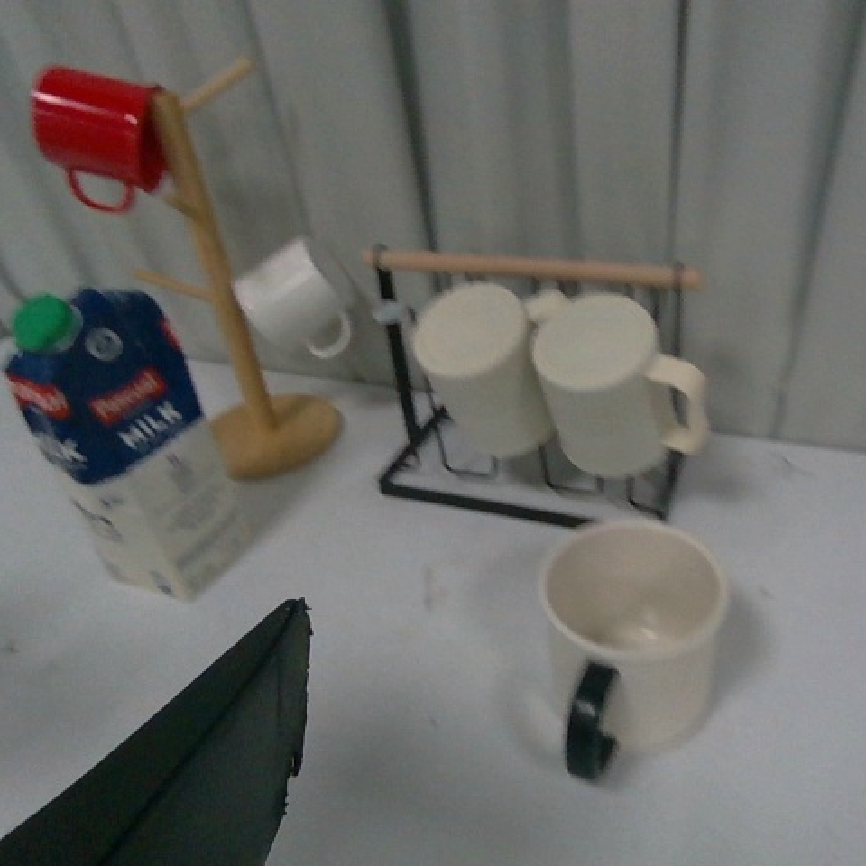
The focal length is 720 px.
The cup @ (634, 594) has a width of 0.081 m.
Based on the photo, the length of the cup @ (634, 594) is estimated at 0.119 m.
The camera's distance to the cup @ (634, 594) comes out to 0.432 m.
